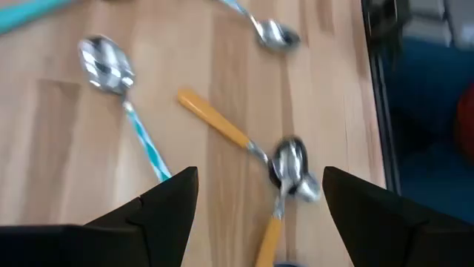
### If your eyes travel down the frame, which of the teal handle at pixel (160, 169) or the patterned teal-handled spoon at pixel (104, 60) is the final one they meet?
the teal handle

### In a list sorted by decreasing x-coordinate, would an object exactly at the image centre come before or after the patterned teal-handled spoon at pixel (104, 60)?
before

